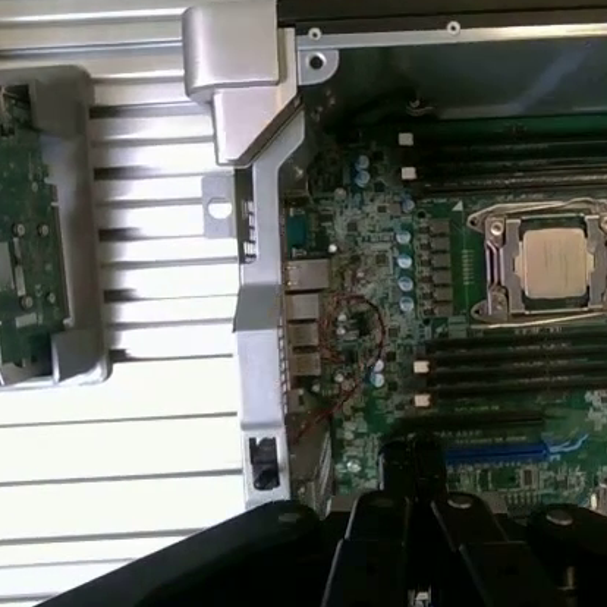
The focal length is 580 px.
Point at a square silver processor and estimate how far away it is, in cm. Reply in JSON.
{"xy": [553, 251], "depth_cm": 35.2}
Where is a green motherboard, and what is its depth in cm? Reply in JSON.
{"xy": [606, 395], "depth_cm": 36.3}
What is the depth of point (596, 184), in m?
0.355
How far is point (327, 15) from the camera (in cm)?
20.7
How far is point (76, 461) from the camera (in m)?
0.381
